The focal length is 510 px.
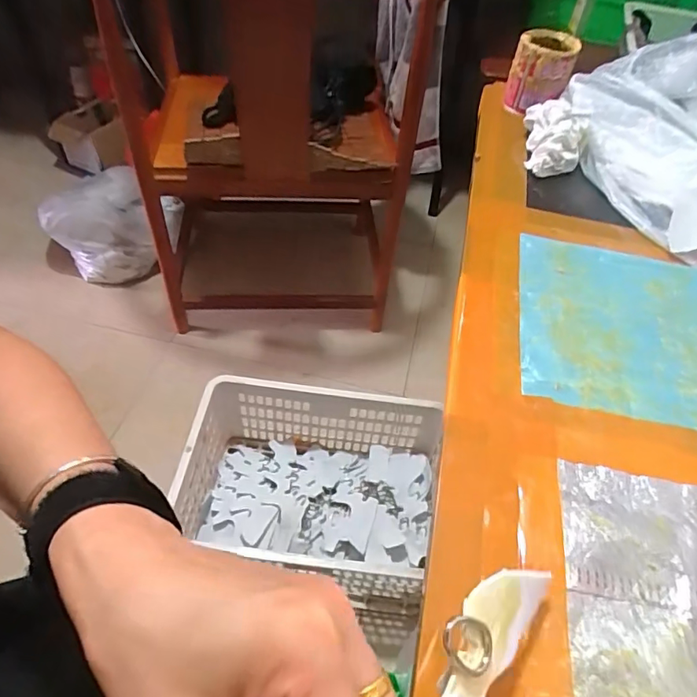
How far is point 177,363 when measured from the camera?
1.256 metres

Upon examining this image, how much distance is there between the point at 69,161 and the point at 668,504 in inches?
72.78

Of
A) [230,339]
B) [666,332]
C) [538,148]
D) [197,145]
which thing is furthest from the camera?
[230,339]

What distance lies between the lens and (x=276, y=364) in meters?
1.253

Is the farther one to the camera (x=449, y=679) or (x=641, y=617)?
(x=641, y=617)

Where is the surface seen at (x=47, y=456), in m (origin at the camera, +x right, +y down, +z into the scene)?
(-0.136, 0.049, 0.231)

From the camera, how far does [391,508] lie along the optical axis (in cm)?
89.1

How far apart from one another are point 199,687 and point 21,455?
0.468 feet

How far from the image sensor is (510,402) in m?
0.321

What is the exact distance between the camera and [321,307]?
4.158 feet

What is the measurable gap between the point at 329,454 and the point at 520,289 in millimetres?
707

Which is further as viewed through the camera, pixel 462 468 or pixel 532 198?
pixel 532 198

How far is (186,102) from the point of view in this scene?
1075 millimetres

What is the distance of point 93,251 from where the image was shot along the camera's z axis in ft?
4.182

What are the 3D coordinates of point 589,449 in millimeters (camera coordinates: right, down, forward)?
(143, 60, 303)

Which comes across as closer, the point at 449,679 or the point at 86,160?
the point at 449,679

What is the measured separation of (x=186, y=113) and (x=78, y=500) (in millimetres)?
1047

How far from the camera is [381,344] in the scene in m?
1.284

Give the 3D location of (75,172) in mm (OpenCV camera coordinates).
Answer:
(-889, -572, 1656)

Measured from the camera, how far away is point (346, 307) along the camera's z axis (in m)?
1.258

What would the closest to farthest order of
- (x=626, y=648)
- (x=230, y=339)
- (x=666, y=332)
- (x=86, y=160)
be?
(x=626, y=648), (x=666, y=332), (x=230, y=339), (x=86, y=160)

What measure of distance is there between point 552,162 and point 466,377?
11.05 inches

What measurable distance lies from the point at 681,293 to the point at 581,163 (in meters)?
0.175
